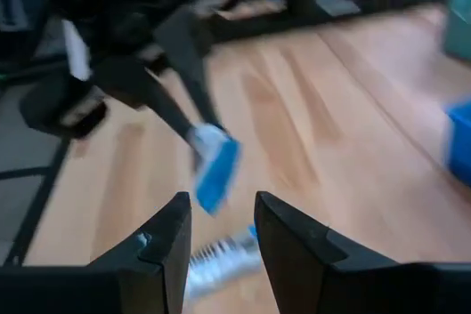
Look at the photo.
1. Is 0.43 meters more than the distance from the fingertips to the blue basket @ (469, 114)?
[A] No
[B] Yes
[B] Yes
